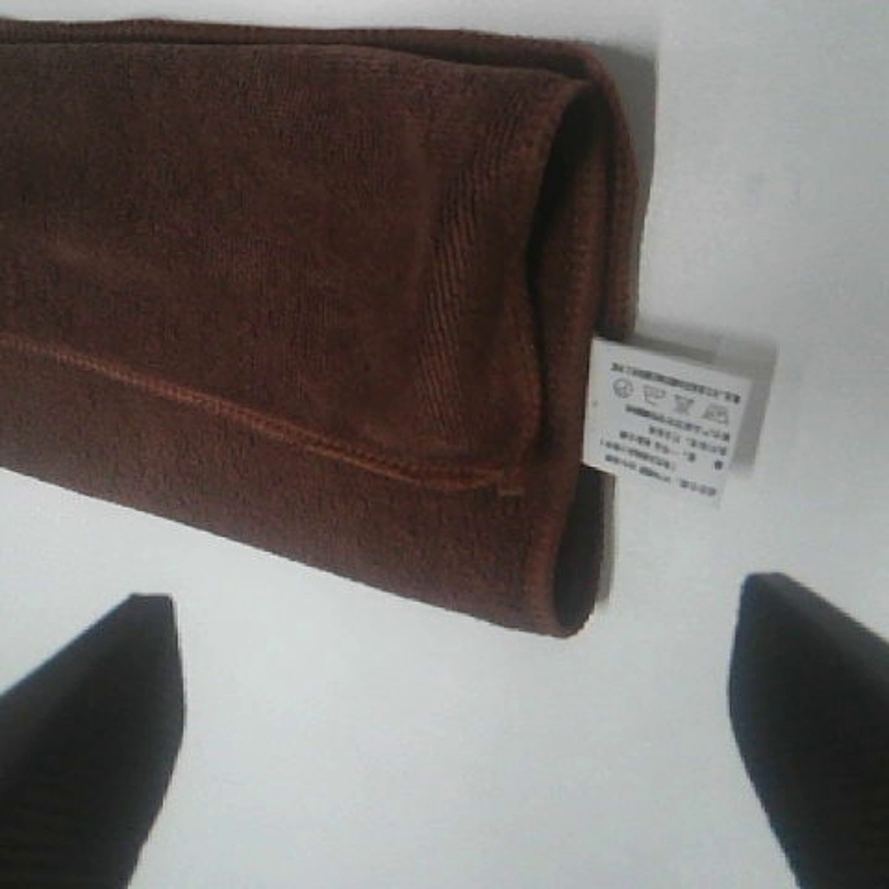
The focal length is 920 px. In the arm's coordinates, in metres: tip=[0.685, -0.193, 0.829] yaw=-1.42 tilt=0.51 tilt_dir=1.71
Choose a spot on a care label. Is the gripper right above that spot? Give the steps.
Care label: at (676, 406)
Spot straight below the gripper: (618, 461)
Offset right in the picture: about 0.010 m
Offset up in the picture: about 0.014 m
Picture right, in the arm's axes = (cos(yaw), sin(yaw)) = (cos(-1.42), sin(-1.42)) = (0.150, -0.989)
Picture up, in the arm's axes = (-sin(yaw), cos(yaw)) = (0.989, 0.150)
Move = offset right * picture right + offset up * picture up = 0.010 * (0.150, -0.989) + 0.014 * (0.989, 0.150) = (0.015, -0.008) m
New position = tip + move = (0.685, -0.193) + (0.015, -0.008) = (0.700, -0.201) m
Length of the move = sqrt(0.015^2 + (-0.008)^2) = 0.017 m
Lined up (within 0.02 m)? 0.017 < 0.02, so yes
